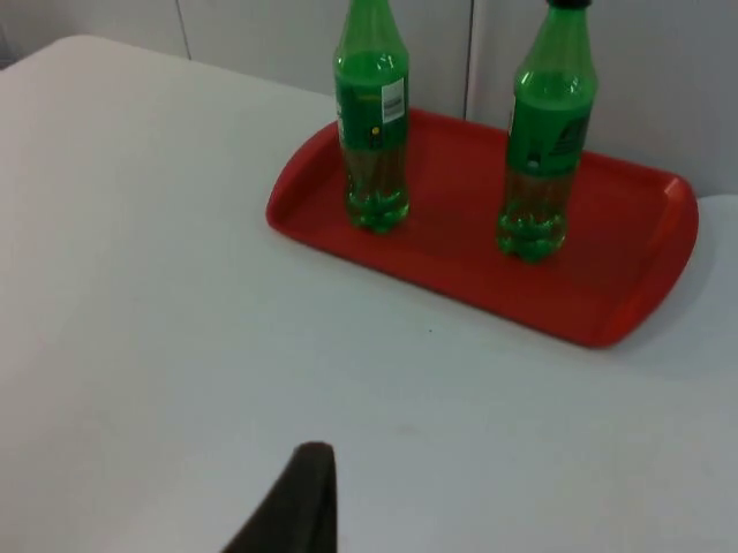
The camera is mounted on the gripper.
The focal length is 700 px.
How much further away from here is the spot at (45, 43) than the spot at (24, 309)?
19.0 inches.
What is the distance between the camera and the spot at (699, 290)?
23.8 inches.
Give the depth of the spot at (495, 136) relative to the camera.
30.1 inches.
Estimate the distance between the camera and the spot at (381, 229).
26.2 inches.
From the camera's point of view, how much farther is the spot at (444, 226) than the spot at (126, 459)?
6.7 inches.
